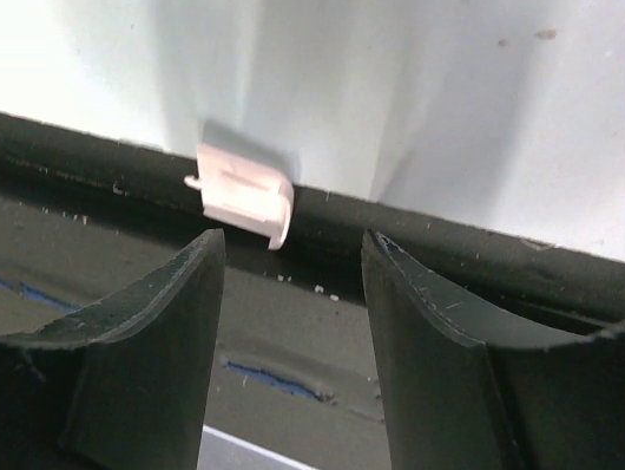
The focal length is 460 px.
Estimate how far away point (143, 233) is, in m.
0.188
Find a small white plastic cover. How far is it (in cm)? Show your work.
Position in the image: (248, 195)
Endpoints: (198, 171), (291, 218)
Size in pixels = sqrt((291 - 198)^2 + (218 - 171)^2) = 104 px
Real size: about 3.6 cm
Depth = focal length * real size / size in pixels = 460 * 3.6 / 104 = 15.9 cm
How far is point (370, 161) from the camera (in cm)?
13.6
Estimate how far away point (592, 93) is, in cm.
10.7
